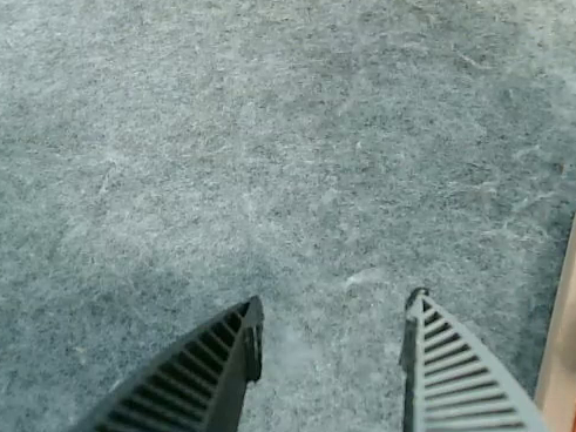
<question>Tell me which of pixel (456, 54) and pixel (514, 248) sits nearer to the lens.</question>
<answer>pixel (514, 248)</answer>
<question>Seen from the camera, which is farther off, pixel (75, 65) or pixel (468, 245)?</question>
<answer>pixel (75, 65)</answer>
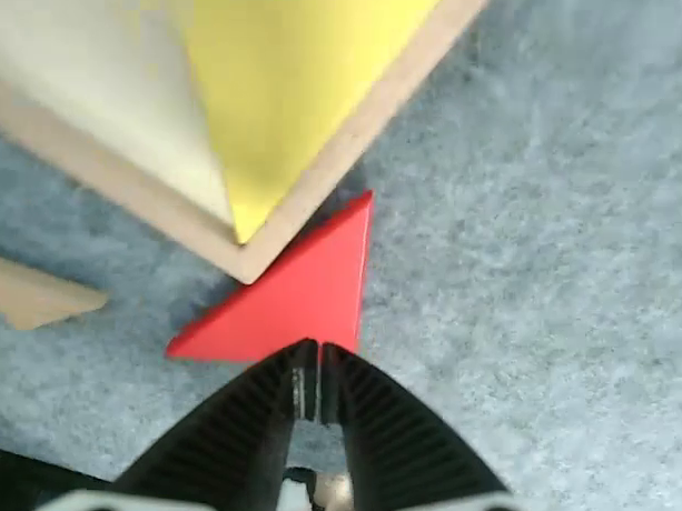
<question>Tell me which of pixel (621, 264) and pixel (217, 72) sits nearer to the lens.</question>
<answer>pixel (217, 72)</answer>
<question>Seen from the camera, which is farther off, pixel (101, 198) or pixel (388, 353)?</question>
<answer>pixel (388, 353)</answer>
